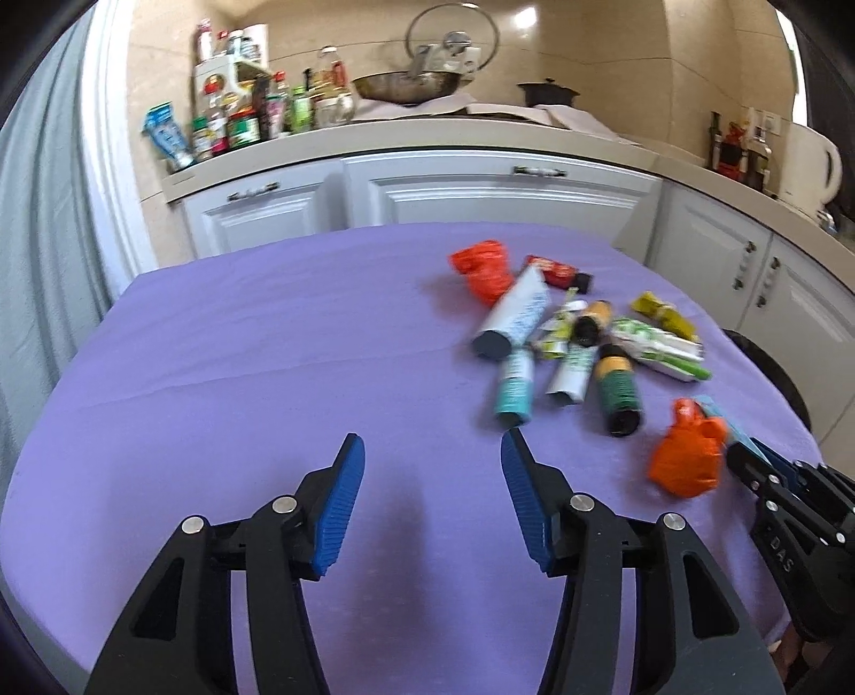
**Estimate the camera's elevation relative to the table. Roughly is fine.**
0.15 metres

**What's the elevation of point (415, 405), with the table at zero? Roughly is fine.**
0.00 metres

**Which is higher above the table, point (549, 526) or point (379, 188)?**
Point (549, 526)

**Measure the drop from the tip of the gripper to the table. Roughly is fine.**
0.03 metres

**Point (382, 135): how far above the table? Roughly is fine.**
0.14 metres

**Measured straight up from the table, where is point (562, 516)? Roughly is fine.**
0.07 metres

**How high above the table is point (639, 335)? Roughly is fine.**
0.02 metres

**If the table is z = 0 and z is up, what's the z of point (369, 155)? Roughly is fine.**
0.10 metres

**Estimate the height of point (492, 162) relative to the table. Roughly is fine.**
0.08 metres

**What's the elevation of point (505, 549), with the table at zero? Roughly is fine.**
0.00 metres

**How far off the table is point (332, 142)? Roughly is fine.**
0.14 metres

